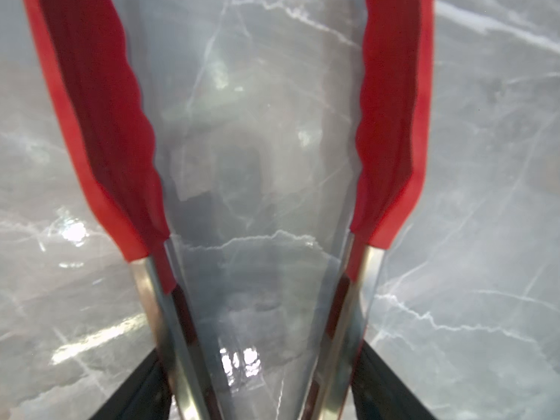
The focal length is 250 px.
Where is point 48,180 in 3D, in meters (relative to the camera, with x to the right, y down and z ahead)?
(-0.081, -0.010, 0.082)

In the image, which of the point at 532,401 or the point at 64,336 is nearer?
the point at 64,336

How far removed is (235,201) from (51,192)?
2.52 inches

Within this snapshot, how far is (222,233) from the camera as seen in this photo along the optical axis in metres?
0.094

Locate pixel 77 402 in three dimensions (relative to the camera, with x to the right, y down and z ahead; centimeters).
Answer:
(-7.9, 7.0, 9.3)

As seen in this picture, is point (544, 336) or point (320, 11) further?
point (544, 336)

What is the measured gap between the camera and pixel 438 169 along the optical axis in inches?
4.12

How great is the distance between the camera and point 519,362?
123 mm

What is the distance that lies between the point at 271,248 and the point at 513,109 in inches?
4.31

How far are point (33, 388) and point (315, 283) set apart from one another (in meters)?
0.114

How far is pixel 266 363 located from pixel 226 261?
1.72 inches

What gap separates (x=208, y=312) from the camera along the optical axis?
3.81 inches

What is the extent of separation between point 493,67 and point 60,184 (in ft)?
0.546

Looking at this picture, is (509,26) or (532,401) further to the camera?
(532,401)

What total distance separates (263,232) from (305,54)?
0.205 feet

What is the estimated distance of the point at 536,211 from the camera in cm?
11.4

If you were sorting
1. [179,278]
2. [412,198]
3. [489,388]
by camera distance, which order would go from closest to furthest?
[412,198] → [179,278] → [489,388]

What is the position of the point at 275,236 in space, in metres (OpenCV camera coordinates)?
(-0.002, 0.009, 0.097)

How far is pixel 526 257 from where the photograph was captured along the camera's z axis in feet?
0.382

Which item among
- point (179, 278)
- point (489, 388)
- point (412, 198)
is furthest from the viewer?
point (489, 388)

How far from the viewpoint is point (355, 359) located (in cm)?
8.2

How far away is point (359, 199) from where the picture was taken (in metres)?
0.098

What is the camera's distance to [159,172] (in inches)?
3.45
